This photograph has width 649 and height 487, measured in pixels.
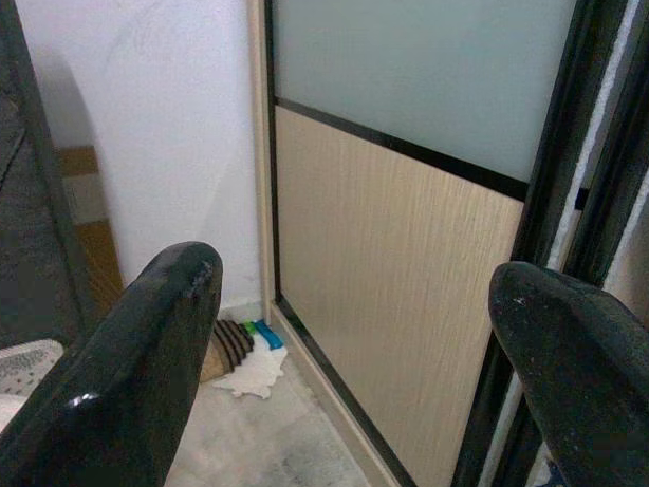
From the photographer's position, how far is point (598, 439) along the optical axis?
0.215 feet

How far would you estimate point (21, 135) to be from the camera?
2.002 feet

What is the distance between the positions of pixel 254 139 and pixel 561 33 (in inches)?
33.36

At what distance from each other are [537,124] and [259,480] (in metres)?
0.81

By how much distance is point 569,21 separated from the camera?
1.280 ft

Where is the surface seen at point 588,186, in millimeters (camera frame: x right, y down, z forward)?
(258, -56, 419)

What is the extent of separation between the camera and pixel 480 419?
0.57m

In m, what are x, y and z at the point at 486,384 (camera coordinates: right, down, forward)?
(0.206, 0.179, 0.544)

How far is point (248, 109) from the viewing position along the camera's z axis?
1.11 metres

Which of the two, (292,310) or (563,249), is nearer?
(563,249)

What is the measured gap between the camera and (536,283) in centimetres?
8.4

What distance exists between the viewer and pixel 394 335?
725mm

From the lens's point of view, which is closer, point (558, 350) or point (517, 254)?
point (558, 350)

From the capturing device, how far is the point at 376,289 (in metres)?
0.75

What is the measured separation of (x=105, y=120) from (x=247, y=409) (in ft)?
2.41

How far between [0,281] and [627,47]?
0.85 m

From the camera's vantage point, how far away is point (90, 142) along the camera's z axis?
96.2 cm

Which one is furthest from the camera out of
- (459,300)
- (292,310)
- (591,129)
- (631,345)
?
(292,310)

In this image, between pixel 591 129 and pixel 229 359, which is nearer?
pixel 591 129

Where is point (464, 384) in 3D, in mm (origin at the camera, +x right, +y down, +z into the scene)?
(193, 194, 590)

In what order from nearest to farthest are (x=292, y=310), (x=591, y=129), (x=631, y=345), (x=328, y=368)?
1. (x=631, y=345)
2. (x=591, y=129)
3. (x=328, y=368)
4. (x=292, y=310)

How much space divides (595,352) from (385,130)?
0.64 metres

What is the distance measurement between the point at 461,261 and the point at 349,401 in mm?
501
